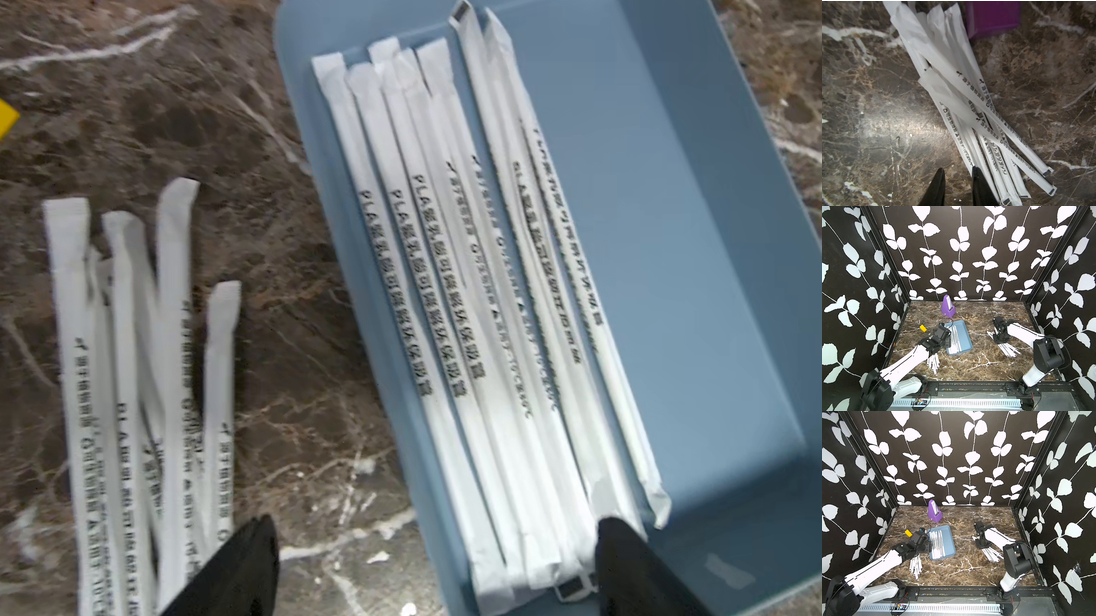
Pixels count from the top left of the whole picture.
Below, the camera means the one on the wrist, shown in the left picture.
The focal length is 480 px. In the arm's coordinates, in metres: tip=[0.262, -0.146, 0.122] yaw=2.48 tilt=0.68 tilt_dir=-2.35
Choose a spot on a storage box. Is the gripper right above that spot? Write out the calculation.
Storage box: at (712, 269)
Spot straight below the gripper: (404, 470)
Offset right in the picture ≈ 0.150 m
Offset up in the picture ≈ 0.076 m
Picture right, in the arm's axes = (cos(yaw), sin(yaw)) = (cos(2.48), sin(2.48)) = (-0.789, 0.614)
Picture up, in the arm's axes = (-sin(yaw), cos(yaw)) = (-0.614, -0.789)
Move = offset right × picture right + offset up × picture up = 0.150 × (-0.789, 0.614) + 0.076 × (-0.614, -0.789) = (-0.165, 0.032) m
New position = tip + move = (0.262, -0.146) + (-0.165, 0.032) = (0.097, -0.114) m
Length of the move = √((-0.165)² + 0.032²) = 0.168 m
Lined up (within 0.02 m)? 0.168 ≥ 0.02, so no
